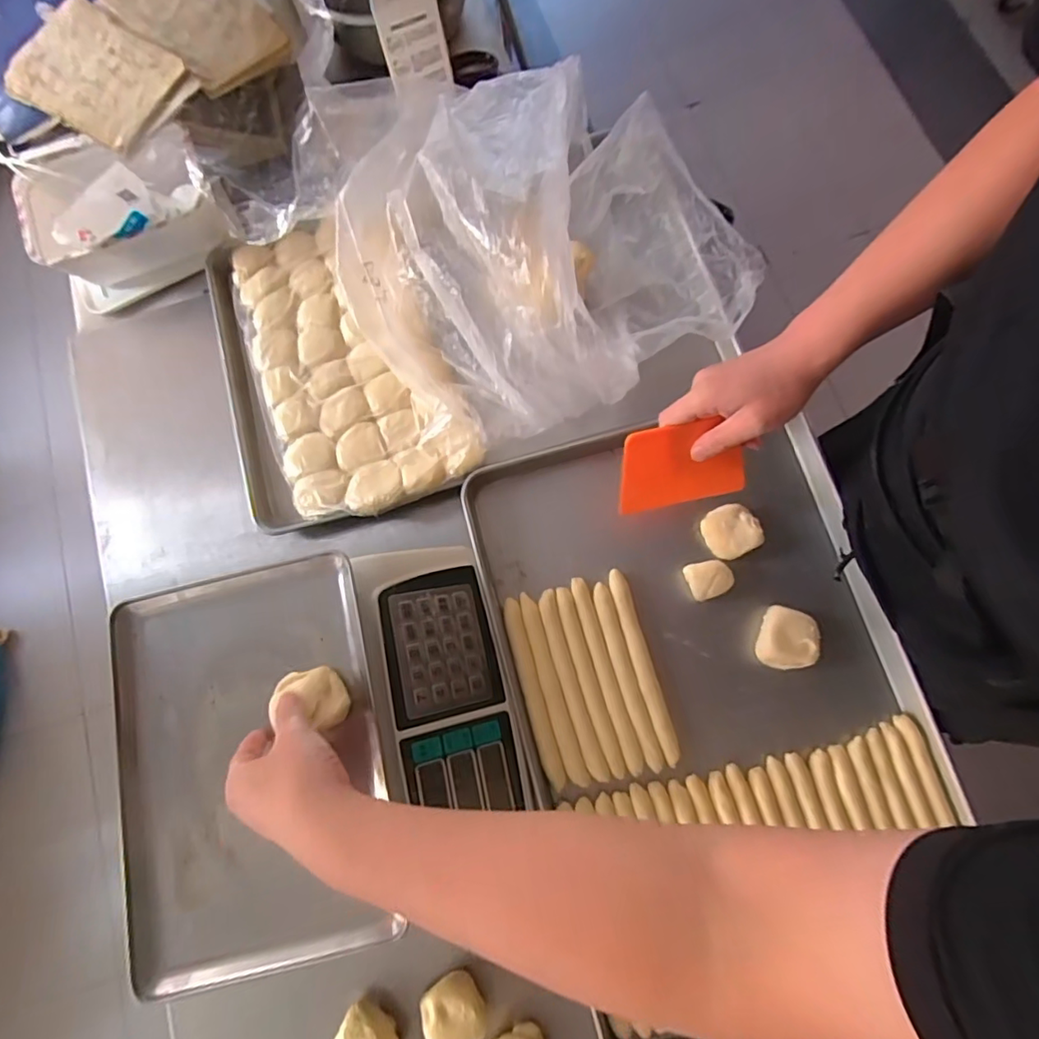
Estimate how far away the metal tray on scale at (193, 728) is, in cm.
50.2
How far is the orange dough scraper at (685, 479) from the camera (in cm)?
56.5
